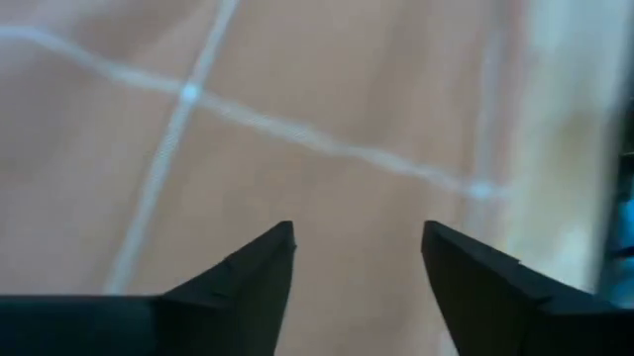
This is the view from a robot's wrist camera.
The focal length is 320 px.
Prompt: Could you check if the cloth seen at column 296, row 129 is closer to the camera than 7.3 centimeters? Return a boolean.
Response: False

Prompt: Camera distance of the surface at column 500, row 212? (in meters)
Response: 0.189

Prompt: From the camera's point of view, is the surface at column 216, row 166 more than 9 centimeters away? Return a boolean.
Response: True

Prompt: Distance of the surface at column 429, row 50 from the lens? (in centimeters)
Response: 19.9

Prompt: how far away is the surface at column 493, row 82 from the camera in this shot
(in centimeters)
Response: 20.3

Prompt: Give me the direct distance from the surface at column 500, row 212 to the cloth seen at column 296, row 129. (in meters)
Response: 0.130

